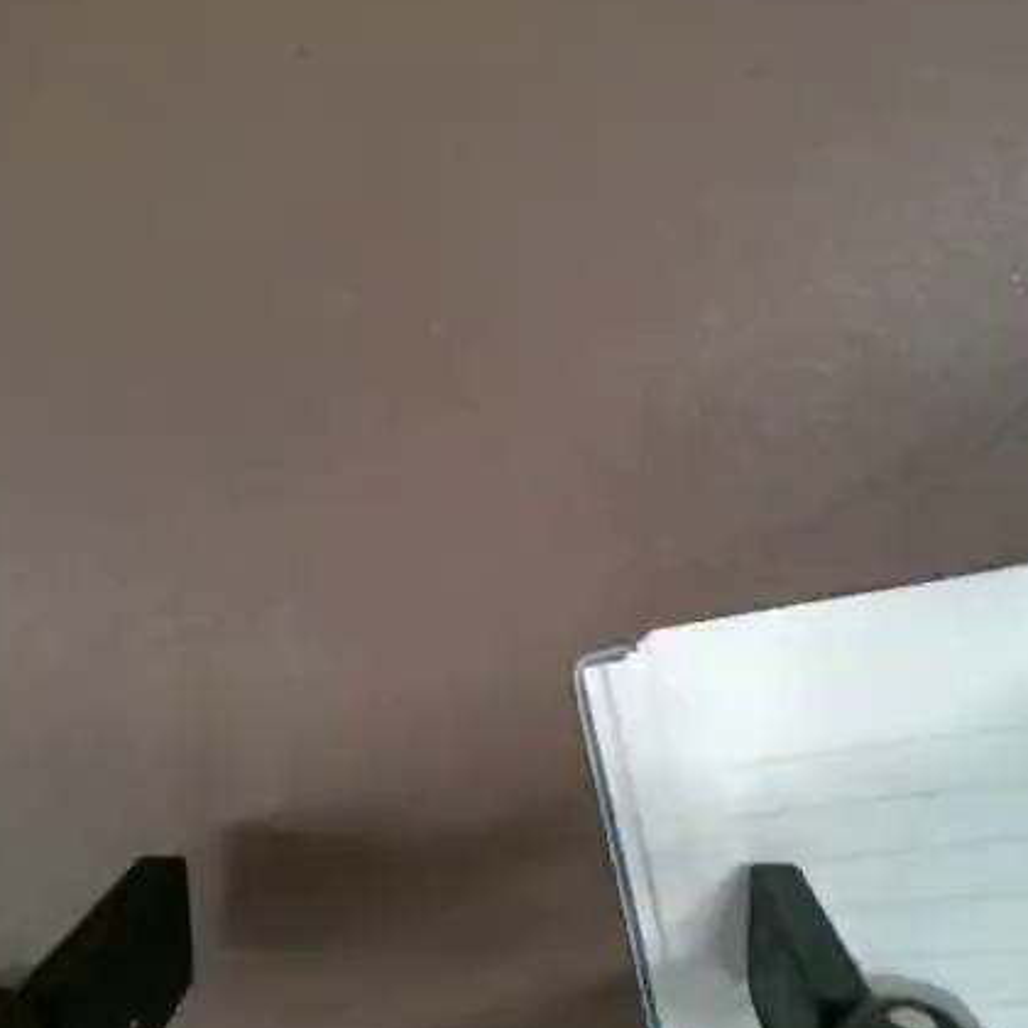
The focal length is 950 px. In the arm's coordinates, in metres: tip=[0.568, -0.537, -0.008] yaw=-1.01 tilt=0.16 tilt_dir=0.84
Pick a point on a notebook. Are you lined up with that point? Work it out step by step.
Notebook: at (1026, 774)
Going straight down, the gripper lands at: (472, 874)
Offset right in the picture ≈ 0.083 m
Offset up in the picture ≈ 0.019 m
Picture right, in the arm's axes = (cos(yaw), sin(yaw)) = (cos(-1.01), sin(-1.01)) = (0.532, -0.847)
Picture up, in the arm's axes = (-sin(yaw), cos(yaw)) = (0.847, 0.532)
Move = offset right * picture right + offset up * picture up = 0.083 * (0.532, -0.847) + 0.019 * (0.847, 0.532) = (0.060, -0.060) m
Target = tip + move = (0.568, -0.537) + (0.060, -0.060) = (0.628, -0.597) m
Distance to move = sqrt(0.060^2 + (-0.060)^2) = 0.085 m
Lined up (within 0.02 m)? 0.085 >= 0.02, so no
